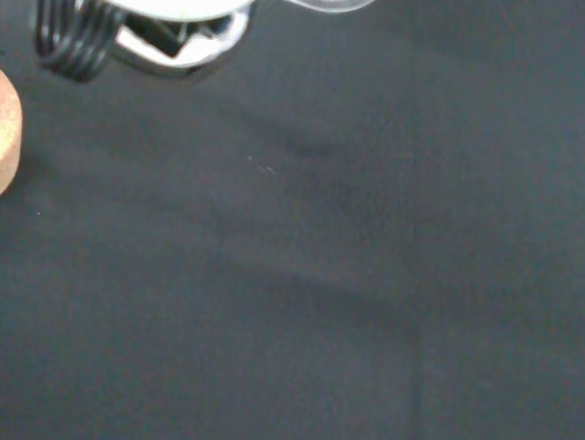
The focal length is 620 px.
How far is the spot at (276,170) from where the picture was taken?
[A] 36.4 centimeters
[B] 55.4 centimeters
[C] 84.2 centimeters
A
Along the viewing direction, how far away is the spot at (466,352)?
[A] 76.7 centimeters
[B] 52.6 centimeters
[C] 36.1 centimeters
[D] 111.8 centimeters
C
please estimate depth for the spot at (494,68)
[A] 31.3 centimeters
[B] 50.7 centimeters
B
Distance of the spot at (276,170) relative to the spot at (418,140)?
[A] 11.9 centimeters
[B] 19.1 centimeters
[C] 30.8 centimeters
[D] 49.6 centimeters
A
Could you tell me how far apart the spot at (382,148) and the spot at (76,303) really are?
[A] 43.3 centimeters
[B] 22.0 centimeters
B
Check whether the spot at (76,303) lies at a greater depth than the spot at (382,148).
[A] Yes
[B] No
B
